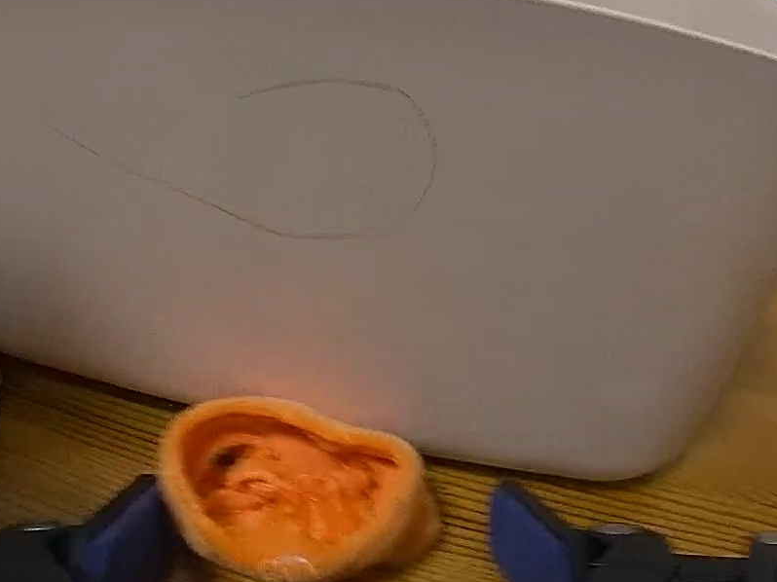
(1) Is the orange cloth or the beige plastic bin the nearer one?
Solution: The beige plastic bin sits closer.
